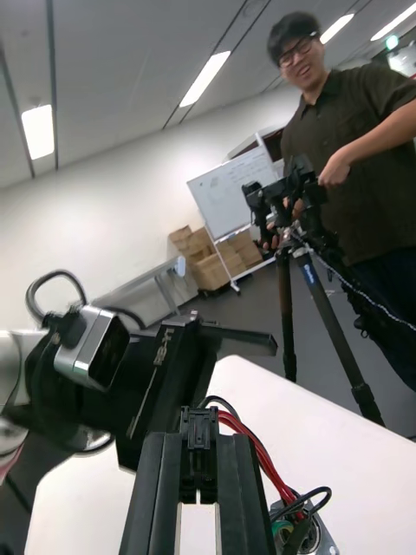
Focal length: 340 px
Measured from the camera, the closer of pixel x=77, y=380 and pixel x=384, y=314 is pixel x=77, y=380.
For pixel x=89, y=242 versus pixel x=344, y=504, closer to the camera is pixel x=344, y=504.
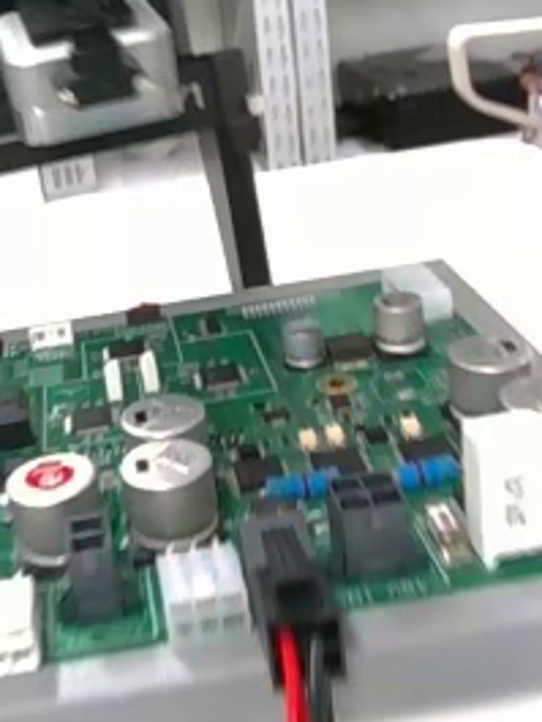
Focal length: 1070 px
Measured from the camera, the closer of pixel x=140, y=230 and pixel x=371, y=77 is pixel x=140, y=230.
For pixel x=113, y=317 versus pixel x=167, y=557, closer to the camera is pixel x=167, y=557.
